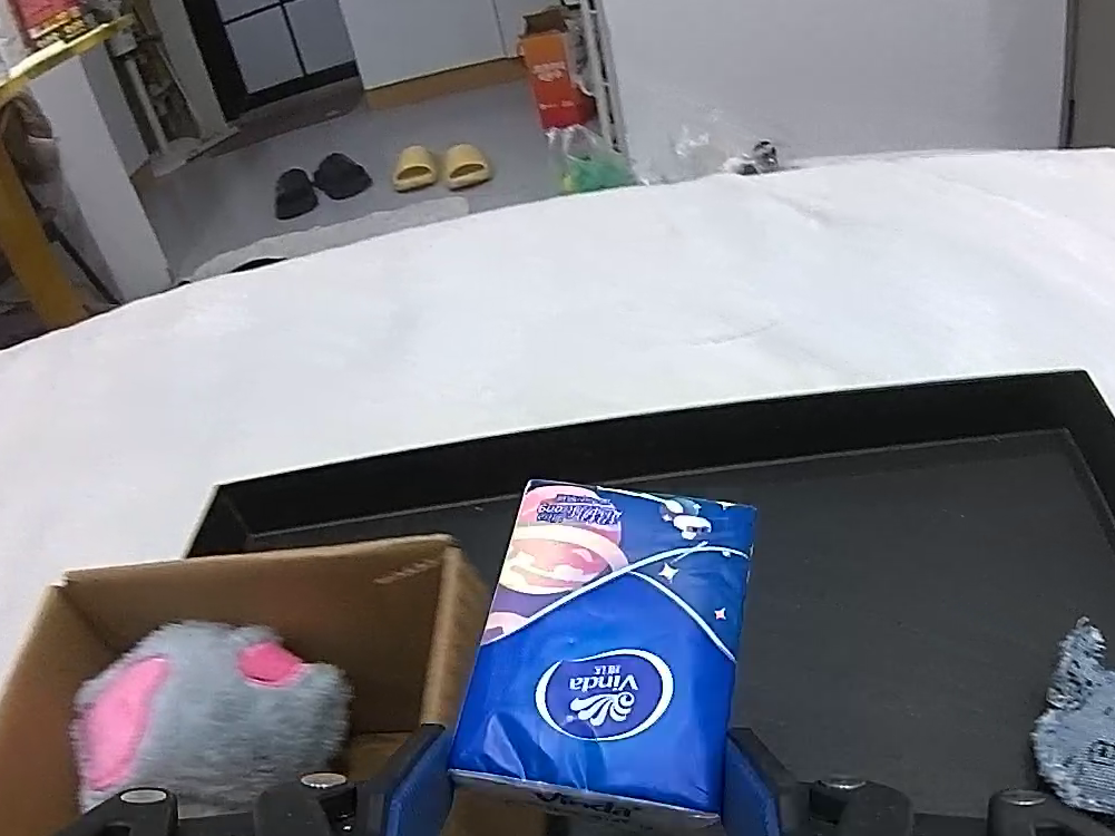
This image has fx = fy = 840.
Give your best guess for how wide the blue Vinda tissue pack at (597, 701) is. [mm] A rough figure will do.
About 43 mm.

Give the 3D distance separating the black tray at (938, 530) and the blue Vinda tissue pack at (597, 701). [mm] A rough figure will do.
approx 229 mm

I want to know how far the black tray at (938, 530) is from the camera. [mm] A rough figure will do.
Roughly 312 mm.

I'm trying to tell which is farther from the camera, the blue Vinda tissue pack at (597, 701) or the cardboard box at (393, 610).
The cardboard box lies farther out.

